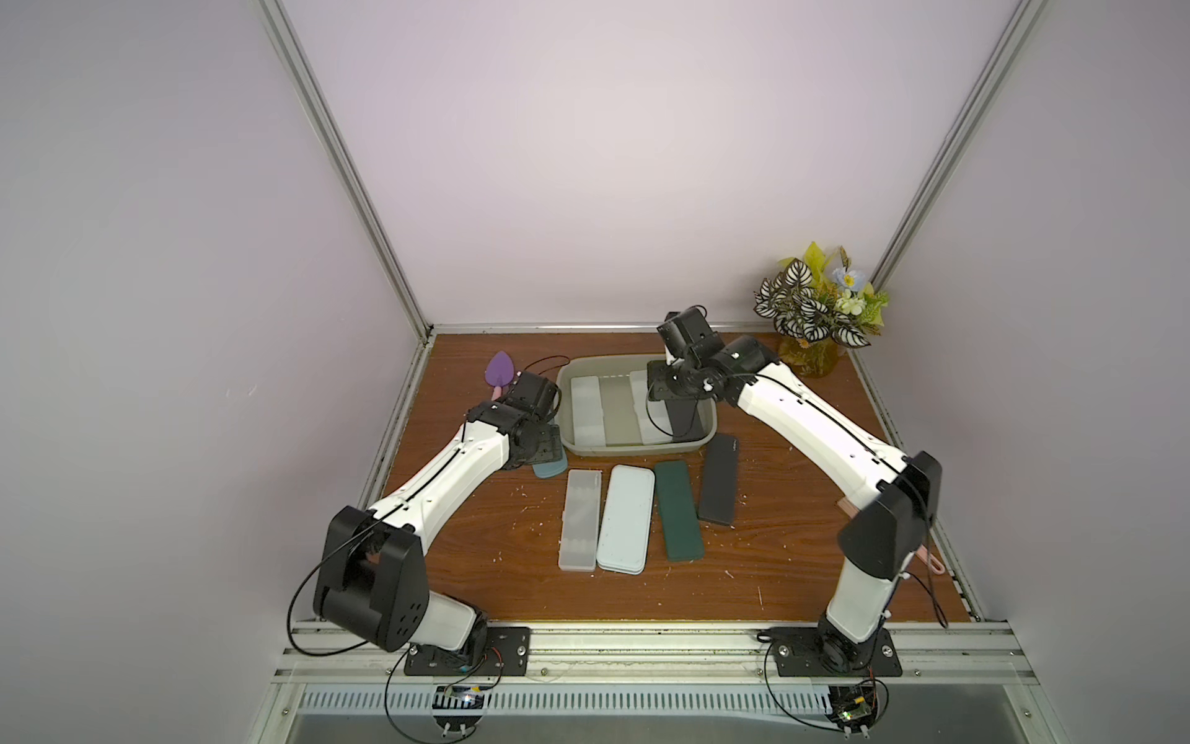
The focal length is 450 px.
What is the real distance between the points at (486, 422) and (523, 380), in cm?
12.4
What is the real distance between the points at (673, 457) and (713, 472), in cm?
9.0
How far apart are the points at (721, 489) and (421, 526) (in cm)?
65.1
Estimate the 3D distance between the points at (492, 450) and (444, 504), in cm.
9.3
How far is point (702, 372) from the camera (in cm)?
59.3
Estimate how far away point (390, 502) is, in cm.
46.8
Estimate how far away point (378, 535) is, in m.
0.461
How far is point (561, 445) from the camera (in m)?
0.817
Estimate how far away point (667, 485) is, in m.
0.928
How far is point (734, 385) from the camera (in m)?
0.552
